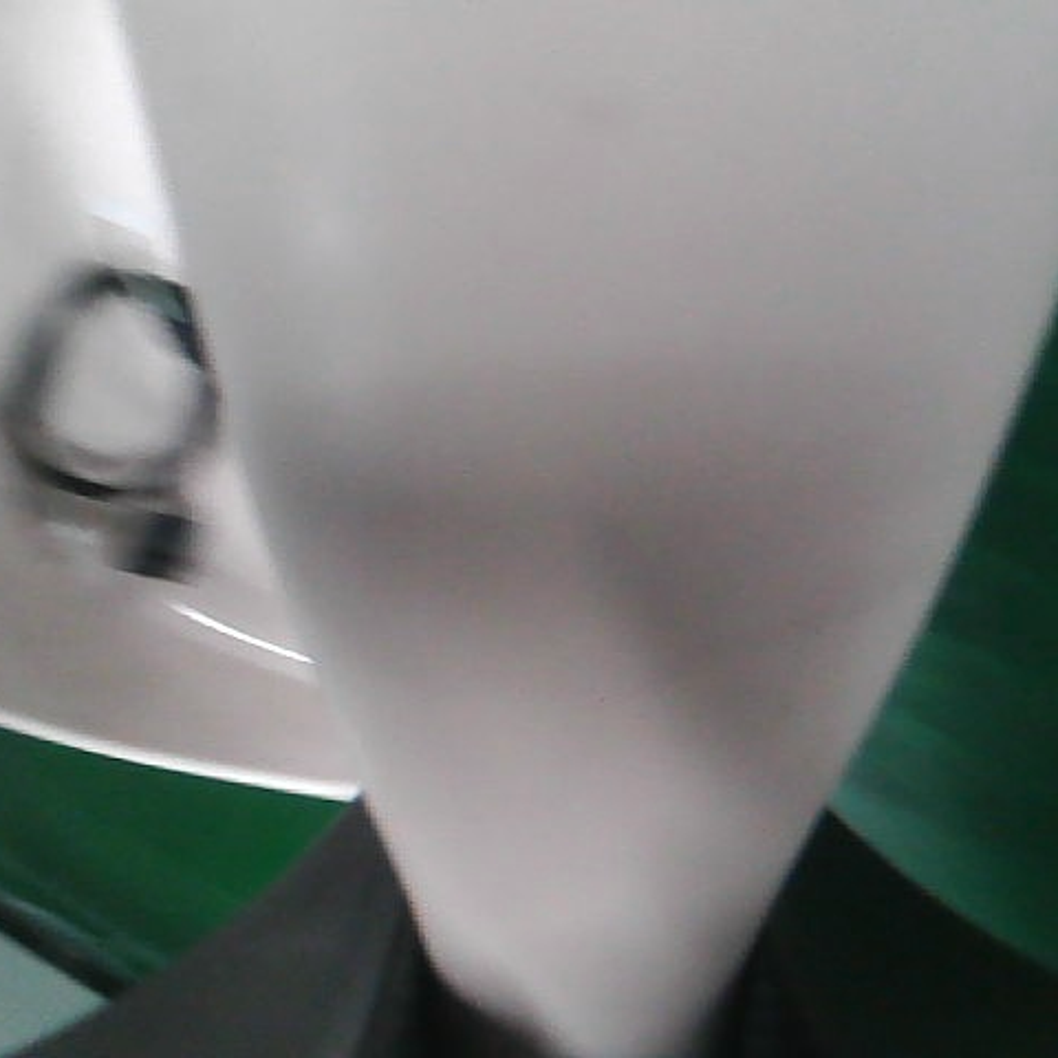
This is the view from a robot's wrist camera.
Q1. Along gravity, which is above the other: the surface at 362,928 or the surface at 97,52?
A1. surface at 362,928

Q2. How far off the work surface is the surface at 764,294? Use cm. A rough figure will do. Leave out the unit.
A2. 16

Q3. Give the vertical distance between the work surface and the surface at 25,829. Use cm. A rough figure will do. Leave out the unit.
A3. 0

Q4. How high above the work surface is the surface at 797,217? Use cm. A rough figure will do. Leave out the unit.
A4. 16

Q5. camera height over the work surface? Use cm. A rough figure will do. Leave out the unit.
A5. 24

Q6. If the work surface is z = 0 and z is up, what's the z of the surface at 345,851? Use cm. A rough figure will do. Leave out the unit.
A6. 16

